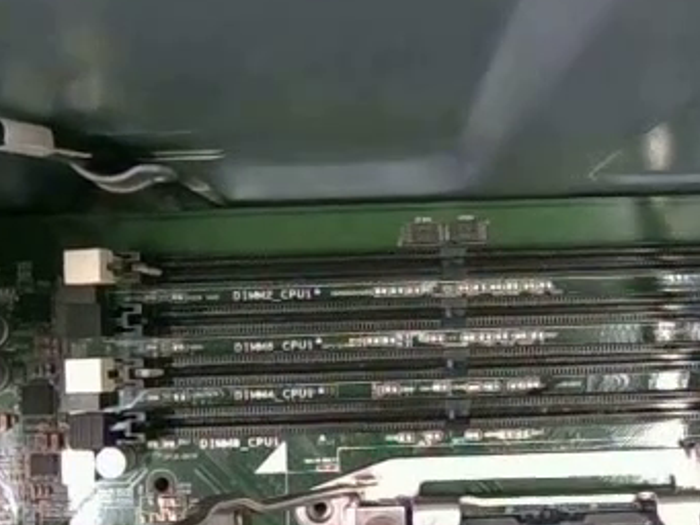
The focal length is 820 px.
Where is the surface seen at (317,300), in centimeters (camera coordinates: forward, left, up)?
(16.7, 0.7, -0.8)

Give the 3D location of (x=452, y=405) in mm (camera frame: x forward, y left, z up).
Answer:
(164, -21, -29)

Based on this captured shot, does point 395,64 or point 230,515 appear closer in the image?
point 395,64

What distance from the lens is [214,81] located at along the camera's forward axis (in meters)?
0.11

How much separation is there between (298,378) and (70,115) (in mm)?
68

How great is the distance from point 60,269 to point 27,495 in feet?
0.15

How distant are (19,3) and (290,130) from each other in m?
0.05

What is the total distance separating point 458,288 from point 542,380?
0.084ft

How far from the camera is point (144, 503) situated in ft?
0.54

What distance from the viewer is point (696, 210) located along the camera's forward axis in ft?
0.55

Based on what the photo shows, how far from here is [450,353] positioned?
0.543 ft

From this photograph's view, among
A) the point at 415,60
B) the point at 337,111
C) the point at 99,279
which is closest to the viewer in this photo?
the point at 415,60

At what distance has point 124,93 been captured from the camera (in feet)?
0.38

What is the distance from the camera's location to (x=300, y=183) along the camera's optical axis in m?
0.17

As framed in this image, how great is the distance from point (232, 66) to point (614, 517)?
114mm

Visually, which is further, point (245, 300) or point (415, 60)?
point (245, 300)

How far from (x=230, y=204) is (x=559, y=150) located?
0.07 metres

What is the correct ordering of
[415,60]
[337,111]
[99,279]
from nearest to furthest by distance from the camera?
[415,60], [337,111], [99,279]

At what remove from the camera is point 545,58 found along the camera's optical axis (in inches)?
4.00

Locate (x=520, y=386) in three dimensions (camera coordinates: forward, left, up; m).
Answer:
(0.164, -0.035, -0.025)

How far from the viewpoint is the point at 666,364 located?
164 mm

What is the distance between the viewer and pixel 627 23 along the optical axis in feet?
0.30

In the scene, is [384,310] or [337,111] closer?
[337,111]
